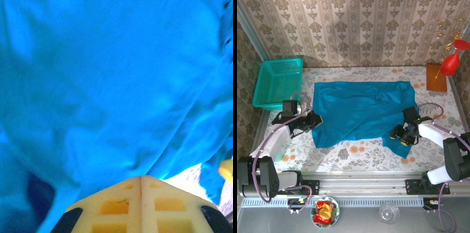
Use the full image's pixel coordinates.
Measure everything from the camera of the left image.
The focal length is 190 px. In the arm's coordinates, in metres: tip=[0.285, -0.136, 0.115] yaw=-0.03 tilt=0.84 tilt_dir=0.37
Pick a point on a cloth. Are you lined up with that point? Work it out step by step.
Cloth: at (103, 73)
Going straight down, the gripper lands at: (55, 143)
Error right in the picture ≈ 0.053 m
Error up in the picture ≈ 0.064 m
Picture right, in the arm's axes = (cos(yaw), sin(yaw)) = (cos(-0.03), sin(-0.03)) = (1.000, -0.030)
Picture up, in the arm's axes = (-sin(yaw), cos(yaw)) = (0.030, 1.000)
Move = error right × picture right + error up × picture up = 0.053 × (1.000, -0.030) + 0.064 × (0.030, 1.000) = (0.055, 0.062) m
Goal = tip + move = (0.285, -0.136) + (0.055, 0.062) = (0.340, -0.074) m
Distance to move = √(0.055² + 0.062²) = 0.083 m
Lined up (within 0.02 m)? 0.083 ≥ 0.02, so no
